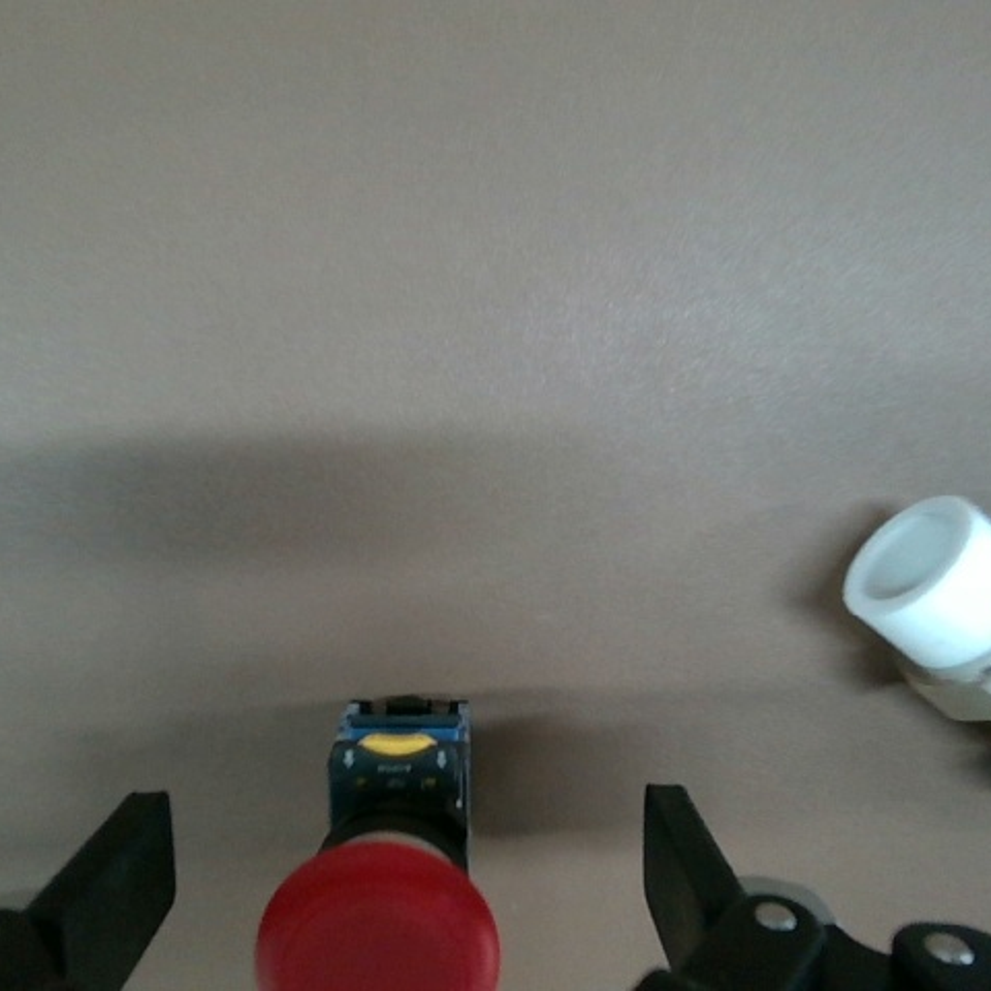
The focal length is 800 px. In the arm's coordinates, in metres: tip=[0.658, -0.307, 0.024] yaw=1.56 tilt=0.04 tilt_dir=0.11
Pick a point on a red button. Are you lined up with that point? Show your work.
Red button: pixel (380, 940)
Spot straight below the gripper: (412, 806)
Offset right in the image ≈ -0.003 m
Offset up in the image ≈ -0.001 m
Image right, in the arm's axes = (cos(yaw), sin(yaw)) = (cos(1.56), sin(1.56)) = (0.011, 1.000)
Image up, in the arm's axes = (-sin(yaw), cos(yaw)) = (-1.000, 0.011)
Move = offset right × image right + offset up × image up = -0.003 × (0.011, 1.000) + (-0.001) × (-1.000, 0.011) = (0.001, -0.003) m
Target = tip + move = (0.658, -0.307) + (0.001, -0.003) = (0.659, -0.310) m
Distance to move = √(0.001² + (-0.003)²) = 0.003 m
Lined up (within 0.02 m)? 0.003 < 0.02, so yes
